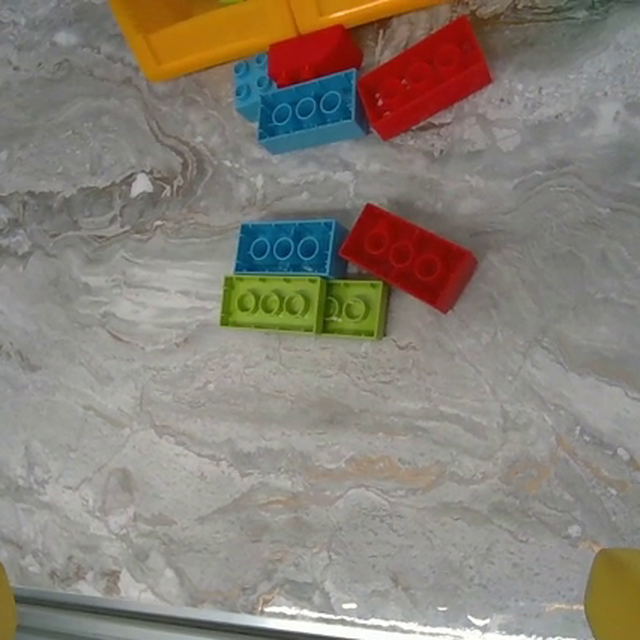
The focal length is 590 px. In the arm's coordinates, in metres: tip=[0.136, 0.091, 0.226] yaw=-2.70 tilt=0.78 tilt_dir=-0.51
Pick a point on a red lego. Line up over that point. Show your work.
Red lego: at (443, 68)
Spot straight below the gripper: (524, 498)
Error right in the picture ≈ -0.018 m
Error up in the picture ≈ 0.217 m
Picture right, in the arm's axes = (cos(yaw), sin(yaw)) = (cos(-2.70), sin(-2.70)) = (-0.904, -0.427)
Picture up, in the arm's axes = (-sin(yaw), cos(yaw)) = (0.427, -0.904)
Move = error right · picture right + error up · picture up = -0.018 · (-0.904, -0.427) + 0.217 · (0.427, -0.904) = (0.109, -0.188) m
Target = tip + move = (0.136, 0.091) + (0.109, -0.188) = (0.245, -0.097) m
Distance to move = √(0.109² + (-0.188)²) = 0.217 m
Already lined up (within 0.02 m)? 0.217 ≥ 0.02, so no
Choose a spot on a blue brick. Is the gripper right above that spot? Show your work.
Blue brick: at (319, 111)
Spot straight below the gripper: (524, 498)
Error right in the picture ≈ -0.091 m
Error up in the picture ≈ 0.218 m
Picture right, in the arm's axes = (cos(yaw), sin(yaw)) = (cos(-2.70), sin(-2.70)) = (-0.904, -0.427)
Picture up, in the arm's axes = (-sin(yaw), cos(yaw)) = (0.427, -0.904)
Move = error right · picture right + error up · picture up = -0.091 · (-0.904, -0.427) + 0.218 · (0.427, -0.904) = (0.175, -0.158) m
Target = tip + move = (0.136, 0.091) + (0.175, -0.158) = (0.311, -0.067) m
Distance to move = √(0.175² + (-0.158)²) = 0.236 m
Lined up (within 0.02 m)? 0.236 ≥ 0.02, so no
